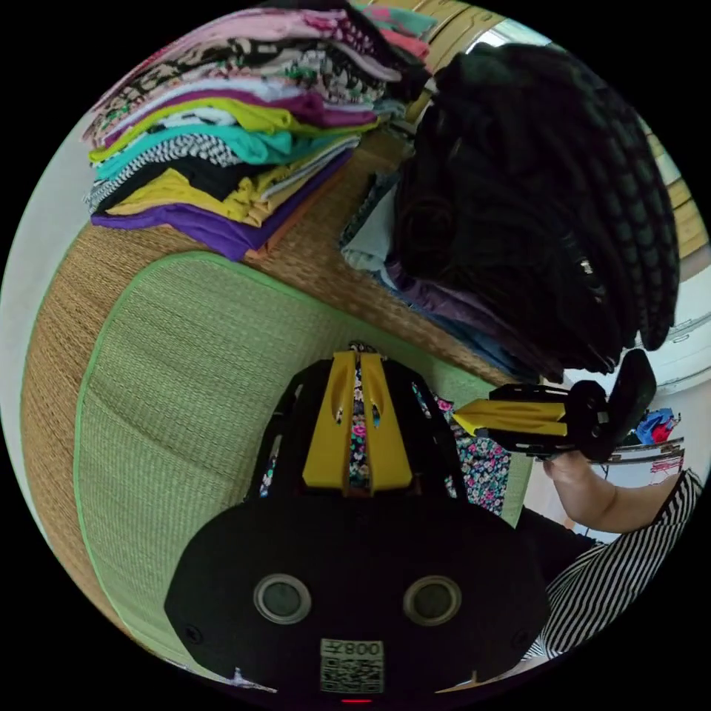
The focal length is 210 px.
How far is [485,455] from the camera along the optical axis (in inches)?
7.30

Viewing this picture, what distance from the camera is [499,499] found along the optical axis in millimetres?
182

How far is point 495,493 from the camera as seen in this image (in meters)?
0.181

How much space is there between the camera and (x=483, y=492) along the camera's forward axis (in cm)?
17.8
